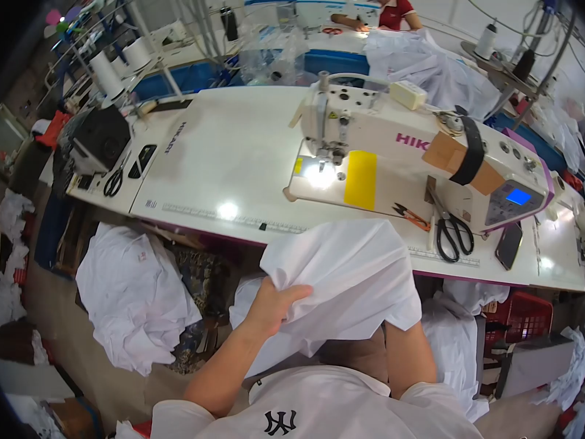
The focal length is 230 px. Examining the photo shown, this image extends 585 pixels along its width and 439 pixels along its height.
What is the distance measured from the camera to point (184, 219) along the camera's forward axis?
0.519 metres

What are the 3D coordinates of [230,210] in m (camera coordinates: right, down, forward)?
(-0.143, -0.021, 0.509)

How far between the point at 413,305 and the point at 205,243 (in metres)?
0.691

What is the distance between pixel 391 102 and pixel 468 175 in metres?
0.185

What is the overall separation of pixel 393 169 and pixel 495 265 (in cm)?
37.3

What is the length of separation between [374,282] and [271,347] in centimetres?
30.2

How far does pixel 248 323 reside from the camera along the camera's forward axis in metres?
0.338

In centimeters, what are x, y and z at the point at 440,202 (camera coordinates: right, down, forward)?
(35.1, -4.5, 45.2)

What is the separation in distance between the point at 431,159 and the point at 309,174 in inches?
11.25

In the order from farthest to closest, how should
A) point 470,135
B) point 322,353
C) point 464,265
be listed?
1. point 322,353
2. point 464,265
3. point 470,135

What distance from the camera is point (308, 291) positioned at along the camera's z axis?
1.157ft

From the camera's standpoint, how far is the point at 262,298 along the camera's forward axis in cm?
35.1

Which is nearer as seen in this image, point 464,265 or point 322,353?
point 464,265

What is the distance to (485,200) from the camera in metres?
0.328

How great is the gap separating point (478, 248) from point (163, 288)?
0.951 m

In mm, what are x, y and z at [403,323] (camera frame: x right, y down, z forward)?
(195, 183, 333)

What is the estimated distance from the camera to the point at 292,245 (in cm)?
38.4

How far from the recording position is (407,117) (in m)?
0.293

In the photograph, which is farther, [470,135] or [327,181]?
[327,181]

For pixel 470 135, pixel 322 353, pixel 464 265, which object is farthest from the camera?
pixel 322 353

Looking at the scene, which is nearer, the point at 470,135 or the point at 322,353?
the point at 470,135

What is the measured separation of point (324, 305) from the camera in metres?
0.420

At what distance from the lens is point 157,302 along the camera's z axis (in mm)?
619
